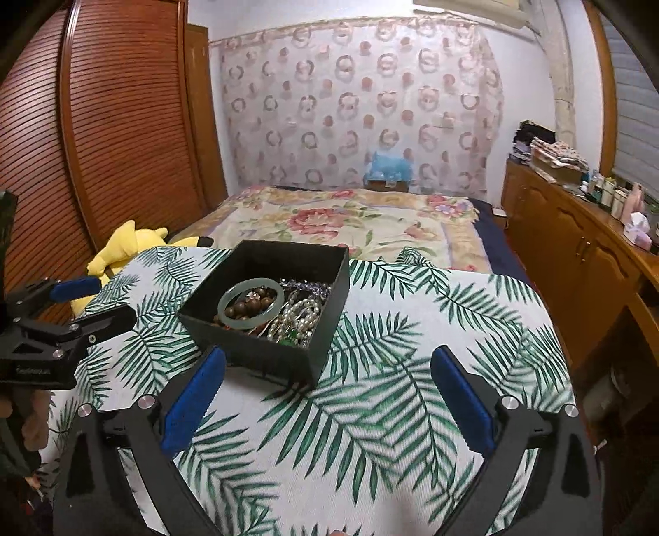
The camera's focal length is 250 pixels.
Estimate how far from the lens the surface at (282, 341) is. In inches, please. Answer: 8.4 inches.
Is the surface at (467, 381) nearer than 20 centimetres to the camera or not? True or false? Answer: True.
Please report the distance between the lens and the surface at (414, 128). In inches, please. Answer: 63.5 inches.
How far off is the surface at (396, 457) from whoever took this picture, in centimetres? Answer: 14.4 centimetres.
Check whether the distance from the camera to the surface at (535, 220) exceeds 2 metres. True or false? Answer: False.
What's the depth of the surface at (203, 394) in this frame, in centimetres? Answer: 8.7 centimetres.
